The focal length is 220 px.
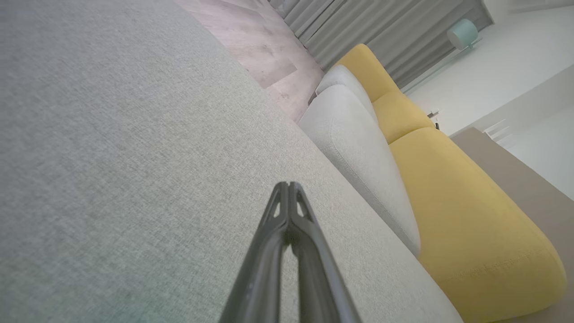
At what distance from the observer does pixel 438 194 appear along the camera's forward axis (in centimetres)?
94.8

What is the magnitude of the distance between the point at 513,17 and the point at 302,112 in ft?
9.714

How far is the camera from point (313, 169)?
0.311 meters

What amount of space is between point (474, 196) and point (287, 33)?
8.941 feet

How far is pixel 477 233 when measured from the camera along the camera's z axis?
71.4 cm

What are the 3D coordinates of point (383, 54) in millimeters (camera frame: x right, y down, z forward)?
(1358, -1643, 3047)

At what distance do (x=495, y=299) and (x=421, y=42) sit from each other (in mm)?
3290

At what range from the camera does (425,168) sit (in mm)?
1136

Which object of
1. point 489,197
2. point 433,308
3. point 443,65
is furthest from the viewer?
point 443,65

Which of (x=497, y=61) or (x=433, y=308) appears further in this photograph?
(x=497, y=61)

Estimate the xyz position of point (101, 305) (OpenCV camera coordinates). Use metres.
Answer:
(-0.082, 0.060, 0.092)

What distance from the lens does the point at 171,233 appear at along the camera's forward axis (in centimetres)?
12.8

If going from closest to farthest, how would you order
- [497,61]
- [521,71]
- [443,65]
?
[521,71] → [497,61] → [443,65]

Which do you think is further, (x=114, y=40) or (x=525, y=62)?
(x=525, y=62)

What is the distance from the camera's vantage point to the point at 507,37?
212.6 centimetres

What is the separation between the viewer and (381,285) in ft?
0.884

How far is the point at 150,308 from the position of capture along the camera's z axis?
0.104 meters

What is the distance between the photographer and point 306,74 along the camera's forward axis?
7.625 feet

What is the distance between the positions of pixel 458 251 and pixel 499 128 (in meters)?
1.365

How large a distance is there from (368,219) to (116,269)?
1.146ft

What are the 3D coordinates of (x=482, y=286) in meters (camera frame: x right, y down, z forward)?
(0.606, 0.358, 0.648)

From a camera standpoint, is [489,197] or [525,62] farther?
[525,62]

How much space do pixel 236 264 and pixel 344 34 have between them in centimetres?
358.8
